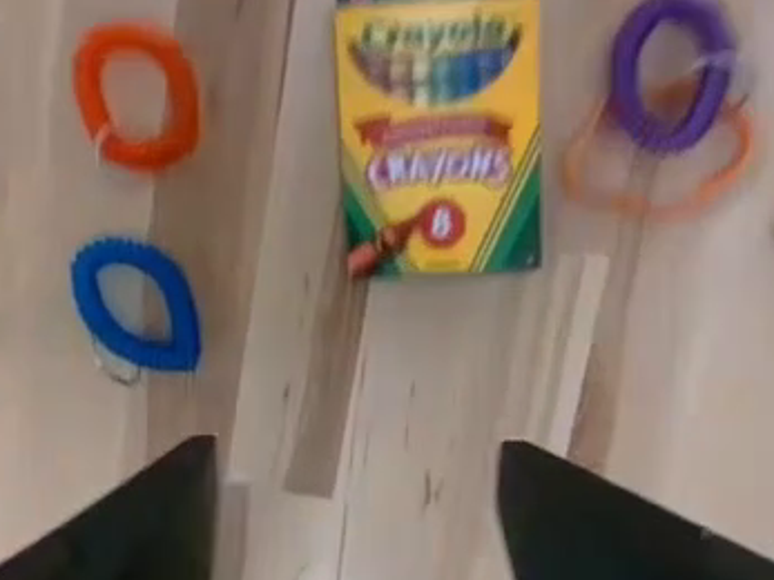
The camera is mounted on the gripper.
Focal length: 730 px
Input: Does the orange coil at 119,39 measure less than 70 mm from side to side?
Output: Yes
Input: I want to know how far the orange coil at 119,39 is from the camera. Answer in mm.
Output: 265 mm
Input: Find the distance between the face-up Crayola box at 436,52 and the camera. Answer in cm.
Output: 25.5 cm
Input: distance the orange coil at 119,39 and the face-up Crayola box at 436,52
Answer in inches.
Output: 4.5 in
